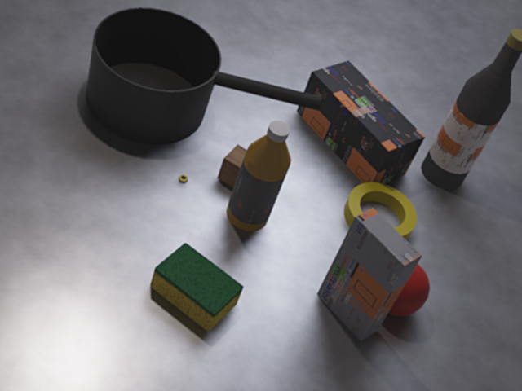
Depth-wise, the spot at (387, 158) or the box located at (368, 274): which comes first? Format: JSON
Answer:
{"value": "box located at (368, 274)"}
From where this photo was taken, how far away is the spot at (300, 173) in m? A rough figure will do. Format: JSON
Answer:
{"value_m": 1.5}
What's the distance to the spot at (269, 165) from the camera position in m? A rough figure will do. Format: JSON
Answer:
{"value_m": 1.3}
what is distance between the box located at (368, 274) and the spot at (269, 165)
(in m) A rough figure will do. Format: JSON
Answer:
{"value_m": 0.2}
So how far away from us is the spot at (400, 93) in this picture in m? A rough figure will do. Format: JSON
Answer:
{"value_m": 1.7}
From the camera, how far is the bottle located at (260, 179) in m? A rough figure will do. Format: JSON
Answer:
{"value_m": 1.3}
